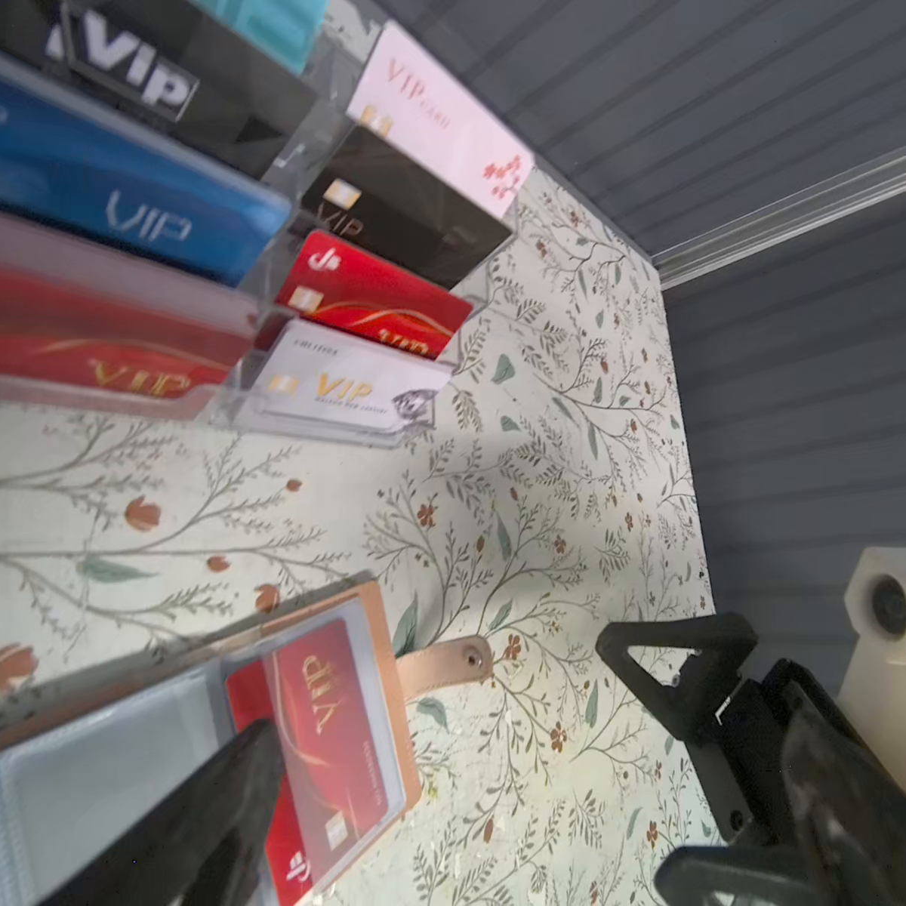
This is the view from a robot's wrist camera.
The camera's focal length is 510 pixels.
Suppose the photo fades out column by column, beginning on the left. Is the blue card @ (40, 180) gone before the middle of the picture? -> yes
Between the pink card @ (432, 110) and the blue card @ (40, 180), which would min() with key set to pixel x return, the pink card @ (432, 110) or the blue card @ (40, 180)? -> the blue card
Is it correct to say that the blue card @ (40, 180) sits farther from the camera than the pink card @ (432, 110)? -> no
